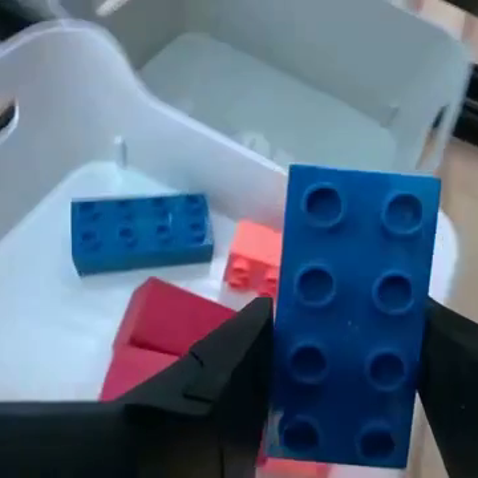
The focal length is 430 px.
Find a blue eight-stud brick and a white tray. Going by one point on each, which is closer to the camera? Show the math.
Blue eight-stud brick: pixel (355, 306), depth ~ 9.1 cm
White tray: pixel (31, 80), depth ~ 17.7 cm
Depths: 9.1 < 17.7
Closer to the camera: blue eight-stud brick
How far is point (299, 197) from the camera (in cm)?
9.0
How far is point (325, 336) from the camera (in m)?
0.092
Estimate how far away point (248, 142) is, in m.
0.282
